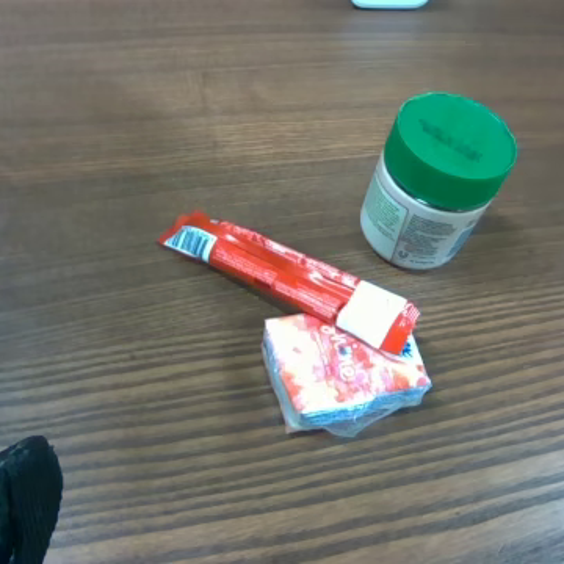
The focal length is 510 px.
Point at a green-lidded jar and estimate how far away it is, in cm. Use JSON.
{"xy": [450, 155], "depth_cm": 25.4}
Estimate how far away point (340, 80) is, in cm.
40.7
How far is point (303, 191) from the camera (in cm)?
33.6
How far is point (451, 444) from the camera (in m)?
0.261
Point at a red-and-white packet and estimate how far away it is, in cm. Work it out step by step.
Location: (331, 295)
Endpoints: (279, 297), (300, 254)
Apparent size = √((300 − 279)² + (297 − 254)²) = 48 px
True size ≈ 2.5 cm
Depth = focal length × true size ÷ apparent size = 510 × 2.5 ÷ 48 = 26.6 cm
